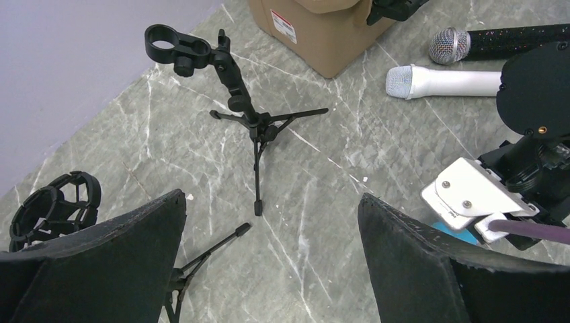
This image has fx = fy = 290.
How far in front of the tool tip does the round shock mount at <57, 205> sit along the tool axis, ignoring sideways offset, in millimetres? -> Approx. 48 mm.
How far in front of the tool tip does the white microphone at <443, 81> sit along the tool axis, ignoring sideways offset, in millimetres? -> Approx. 263 mm.
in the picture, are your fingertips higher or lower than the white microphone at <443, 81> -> Lower.
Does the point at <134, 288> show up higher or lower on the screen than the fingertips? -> Lower.
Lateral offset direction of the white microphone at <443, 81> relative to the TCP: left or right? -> Right.
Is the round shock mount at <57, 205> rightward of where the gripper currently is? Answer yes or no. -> No.
